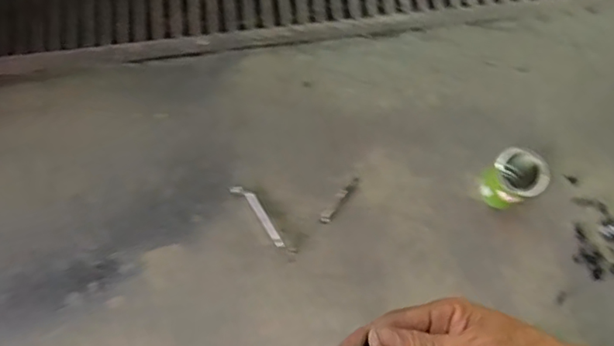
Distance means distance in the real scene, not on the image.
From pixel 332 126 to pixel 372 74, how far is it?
0.187 meters

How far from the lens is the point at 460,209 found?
1.326 metres

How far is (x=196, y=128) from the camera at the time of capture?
1363 mm

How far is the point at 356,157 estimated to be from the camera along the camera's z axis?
4.453 feet

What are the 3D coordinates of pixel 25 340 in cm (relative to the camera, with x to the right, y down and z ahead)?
(-61.7, 36.8, 121.0)

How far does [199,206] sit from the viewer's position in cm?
131.2

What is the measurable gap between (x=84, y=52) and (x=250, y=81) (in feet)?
1.482

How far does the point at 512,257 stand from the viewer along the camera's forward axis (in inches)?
50.42

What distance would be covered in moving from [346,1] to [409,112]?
403 millimetres

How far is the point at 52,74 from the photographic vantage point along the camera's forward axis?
1.433m

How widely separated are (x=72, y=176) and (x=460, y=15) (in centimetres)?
109.7

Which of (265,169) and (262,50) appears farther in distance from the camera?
(262,50)

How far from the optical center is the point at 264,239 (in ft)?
4.209

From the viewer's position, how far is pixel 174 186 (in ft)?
4.347

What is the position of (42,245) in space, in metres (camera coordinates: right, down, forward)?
(-0.612, 0.168, 1.276)

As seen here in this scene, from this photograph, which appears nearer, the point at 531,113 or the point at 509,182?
the point at 509,182

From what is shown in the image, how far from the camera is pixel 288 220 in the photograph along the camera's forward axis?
4.270 ft

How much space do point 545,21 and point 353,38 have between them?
1.717 feet

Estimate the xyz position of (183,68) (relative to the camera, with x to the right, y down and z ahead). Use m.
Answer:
(-0.322, -0.272, 1.439)

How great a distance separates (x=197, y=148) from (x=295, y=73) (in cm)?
32.5

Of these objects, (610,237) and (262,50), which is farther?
(262,50)
